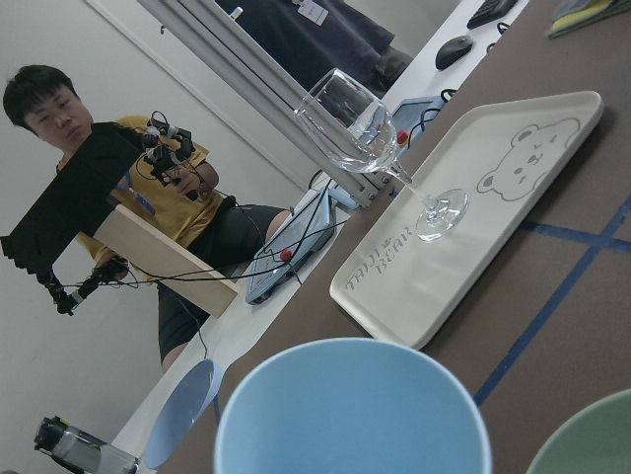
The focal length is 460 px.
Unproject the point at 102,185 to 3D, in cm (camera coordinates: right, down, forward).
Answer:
(-53.2, -13.5, 114.0)

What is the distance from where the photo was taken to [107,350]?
2.450 metres

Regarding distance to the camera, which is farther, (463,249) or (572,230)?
(463,249)

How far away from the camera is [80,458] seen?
1003mm

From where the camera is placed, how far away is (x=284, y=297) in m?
1.004

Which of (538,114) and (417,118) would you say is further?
(417,118)

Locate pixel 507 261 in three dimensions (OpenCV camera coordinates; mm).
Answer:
(162, 18, 388)

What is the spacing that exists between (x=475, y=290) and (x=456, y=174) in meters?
0.191

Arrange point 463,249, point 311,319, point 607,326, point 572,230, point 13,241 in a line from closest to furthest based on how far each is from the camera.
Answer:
1. point 607,326
2. point 572,230
3. point 463,249
4. point 311,319
5. point 13,241

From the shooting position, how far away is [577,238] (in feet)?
1.134

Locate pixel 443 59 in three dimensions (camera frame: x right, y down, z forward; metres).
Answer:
(0.313, -0.442, 1.127)

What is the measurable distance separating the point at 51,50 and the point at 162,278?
1.626 metres

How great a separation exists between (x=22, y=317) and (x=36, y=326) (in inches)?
3.21

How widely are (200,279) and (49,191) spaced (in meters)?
0.427

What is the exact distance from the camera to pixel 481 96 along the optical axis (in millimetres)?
624

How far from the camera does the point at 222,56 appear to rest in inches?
23.00

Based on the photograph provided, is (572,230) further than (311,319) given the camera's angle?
No

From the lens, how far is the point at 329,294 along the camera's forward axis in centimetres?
60.6

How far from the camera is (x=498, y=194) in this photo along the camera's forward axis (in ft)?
1.491

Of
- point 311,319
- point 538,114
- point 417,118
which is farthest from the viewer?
point 417,118

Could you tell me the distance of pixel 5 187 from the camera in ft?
7.163

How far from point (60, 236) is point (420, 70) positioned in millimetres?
1039

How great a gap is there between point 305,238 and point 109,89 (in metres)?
1.734
